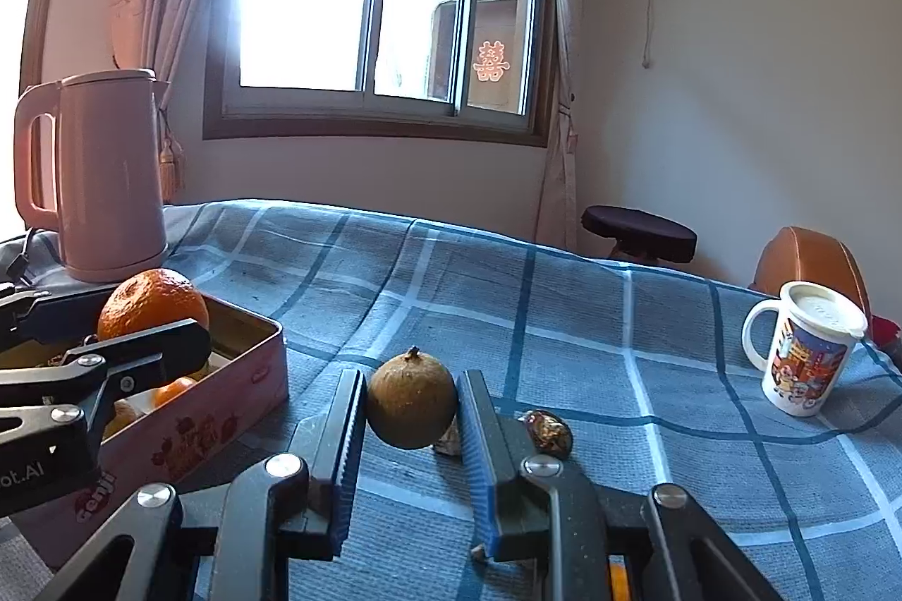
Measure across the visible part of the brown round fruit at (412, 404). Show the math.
True span ~ 2.8 cm
Edges: (412, 347), (412, 449)
Span in pixels = 449 - 347 = 102 px
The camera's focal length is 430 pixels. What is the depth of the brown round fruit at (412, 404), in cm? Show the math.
Distance from the camera = focal length * true span / span in pixels = 430 * 2.8 / 102 = 11.8 cm
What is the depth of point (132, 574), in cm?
4.5
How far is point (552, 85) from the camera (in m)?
2.150
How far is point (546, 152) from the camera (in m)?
2.302
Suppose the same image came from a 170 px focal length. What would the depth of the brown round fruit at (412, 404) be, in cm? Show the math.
Distance from the camera = focal length * true span / span in pixels = 170 * 2.8 / 102 = 4.7 cm
